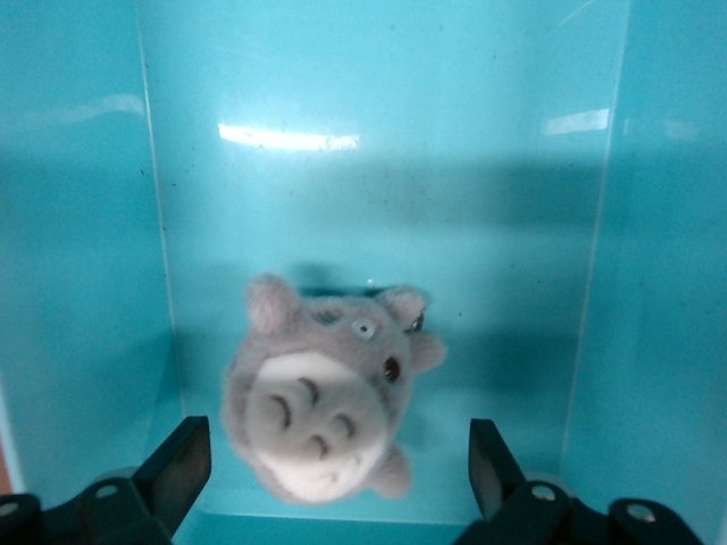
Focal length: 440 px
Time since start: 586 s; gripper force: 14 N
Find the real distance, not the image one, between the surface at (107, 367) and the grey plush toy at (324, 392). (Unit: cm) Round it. Approx. 10 centimetres.
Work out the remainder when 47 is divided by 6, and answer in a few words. The remainder is 5
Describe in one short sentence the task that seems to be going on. The gripper seems to be getting ready to pick up a soft toy from a bin.
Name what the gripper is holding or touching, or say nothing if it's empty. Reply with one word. Nothing
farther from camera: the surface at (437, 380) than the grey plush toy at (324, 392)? Yes.
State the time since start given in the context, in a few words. 586 s
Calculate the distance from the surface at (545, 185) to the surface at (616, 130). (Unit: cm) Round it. Approx. 4 centimetres.
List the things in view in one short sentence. A grey and white plush toy, a light blue bin and two black gripper fingers are in view.
